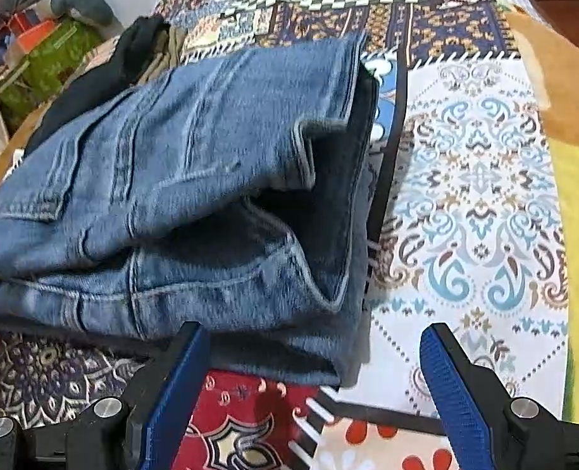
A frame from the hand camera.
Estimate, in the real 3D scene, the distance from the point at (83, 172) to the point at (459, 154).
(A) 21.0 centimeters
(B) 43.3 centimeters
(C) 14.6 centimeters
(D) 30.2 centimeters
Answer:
A
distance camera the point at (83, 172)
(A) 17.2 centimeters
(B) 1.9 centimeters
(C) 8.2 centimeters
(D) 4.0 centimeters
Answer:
A
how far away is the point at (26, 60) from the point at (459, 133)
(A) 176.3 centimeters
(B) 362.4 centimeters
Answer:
A
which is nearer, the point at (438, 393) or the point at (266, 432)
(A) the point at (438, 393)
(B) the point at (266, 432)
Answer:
A
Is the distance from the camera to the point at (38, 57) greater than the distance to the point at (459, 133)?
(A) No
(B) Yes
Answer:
B
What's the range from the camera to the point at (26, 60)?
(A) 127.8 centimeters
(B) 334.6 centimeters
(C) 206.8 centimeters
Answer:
A
